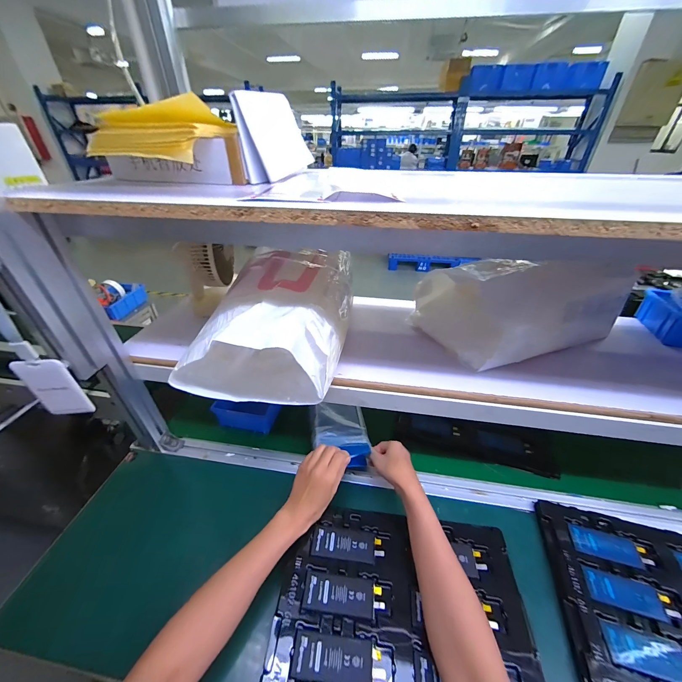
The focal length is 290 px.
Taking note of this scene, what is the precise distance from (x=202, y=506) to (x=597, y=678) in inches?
28.82

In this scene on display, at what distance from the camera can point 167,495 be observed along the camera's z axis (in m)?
0.651

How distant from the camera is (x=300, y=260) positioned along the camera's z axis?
20.32 inches

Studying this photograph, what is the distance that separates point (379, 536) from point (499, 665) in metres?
0.193

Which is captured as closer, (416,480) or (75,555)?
(416,480)

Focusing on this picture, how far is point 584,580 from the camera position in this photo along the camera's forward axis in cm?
42.4

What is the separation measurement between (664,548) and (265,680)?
61.5 cm

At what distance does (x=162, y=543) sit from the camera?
639 mm

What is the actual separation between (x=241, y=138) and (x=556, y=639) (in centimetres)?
80.0

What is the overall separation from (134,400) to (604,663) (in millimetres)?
788

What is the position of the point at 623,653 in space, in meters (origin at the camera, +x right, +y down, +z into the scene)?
(0.359, 0.398, 0.368)

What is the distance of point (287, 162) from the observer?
0.466 meters

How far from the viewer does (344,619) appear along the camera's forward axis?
0.383m

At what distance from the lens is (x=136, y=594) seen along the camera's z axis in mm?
587

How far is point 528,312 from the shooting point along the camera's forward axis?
440 mm

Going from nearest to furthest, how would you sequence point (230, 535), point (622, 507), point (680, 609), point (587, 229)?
point (587, 229) < point (680, 609) < point (622, 507) < point (230, 535)

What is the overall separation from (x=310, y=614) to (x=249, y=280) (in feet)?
1.584

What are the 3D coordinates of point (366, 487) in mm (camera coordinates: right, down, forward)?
(52, 294, 580)

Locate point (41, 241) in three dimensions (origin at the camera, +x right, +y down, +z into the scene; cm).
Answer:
(-38.1, -12.6, 36.7)

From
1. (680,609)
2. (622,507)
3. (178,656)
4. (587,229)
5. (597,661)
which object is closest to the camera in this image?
(587,229)

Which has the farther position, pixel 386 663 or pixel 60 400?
pixel 60 400

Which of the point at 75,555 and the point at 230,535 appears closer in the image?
the point at 75,555

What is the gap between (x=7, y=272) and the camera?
13.57 inches
